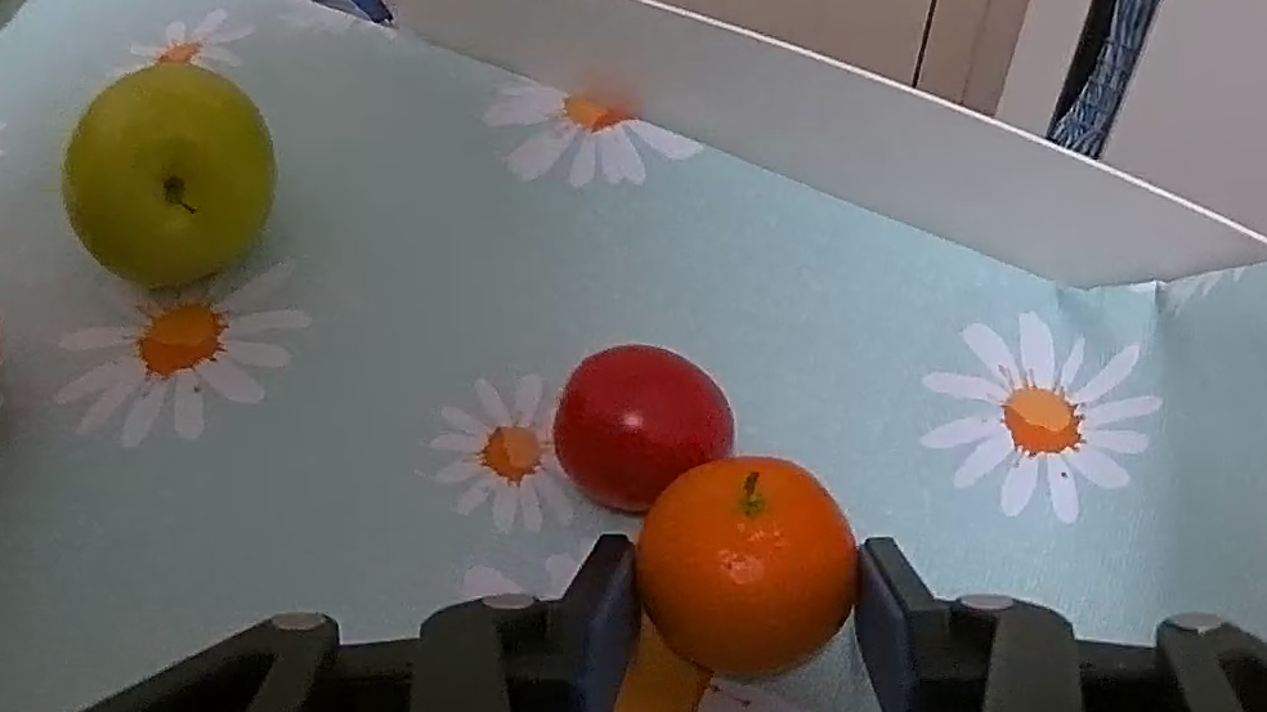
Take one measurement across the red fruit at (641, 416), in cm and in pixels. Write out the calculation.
Physical size ≈ 3.3 cm
Edge pixels: (562, 471), (706, 373)
Apparent size = √((706 − 562)² + (471 − 373)²) = 174 px
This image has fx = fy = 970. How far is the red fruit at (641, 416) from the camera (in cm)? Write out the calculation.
Depth = focal length × physical size ÷ apparent size = 970 × 3.3 ÷ 174 = 18.4 cm
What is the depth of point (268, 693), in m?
0.07
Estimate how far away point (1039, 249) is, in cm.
22.9
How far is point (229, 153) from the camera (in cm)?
19.2
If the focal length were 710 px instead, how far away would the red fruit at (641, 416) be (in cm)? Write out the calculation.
Depth = focal length × physical size ÷ apparent size = 710 × 3.3 ÷ 174 = 13.5 cm
